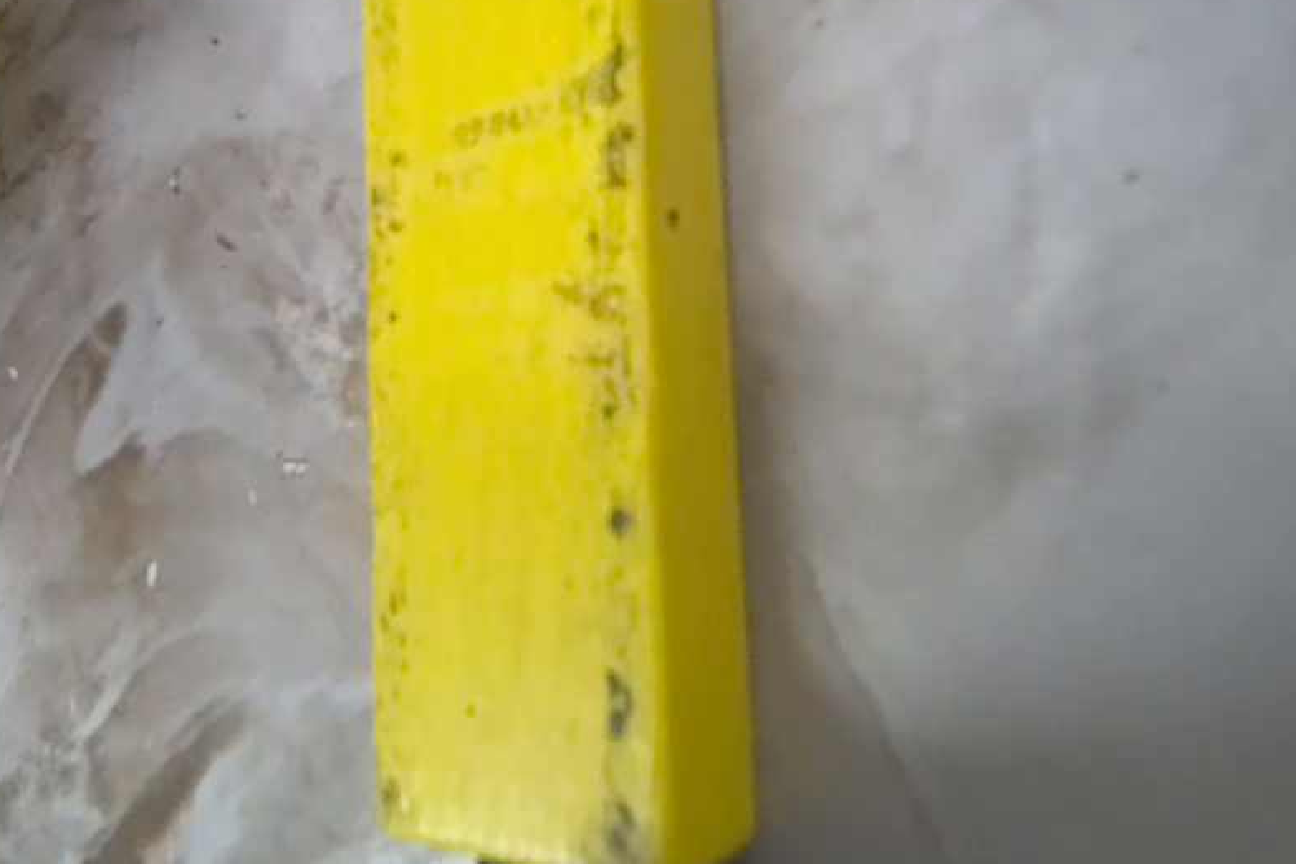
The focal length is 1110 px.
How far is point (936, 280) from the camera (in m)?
0.083
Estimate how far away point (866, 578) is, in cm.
8.5
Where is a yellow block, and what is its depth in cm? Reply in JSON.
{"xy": [553, 254], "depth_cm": 8.6}
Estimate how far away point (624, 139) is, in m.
0.083
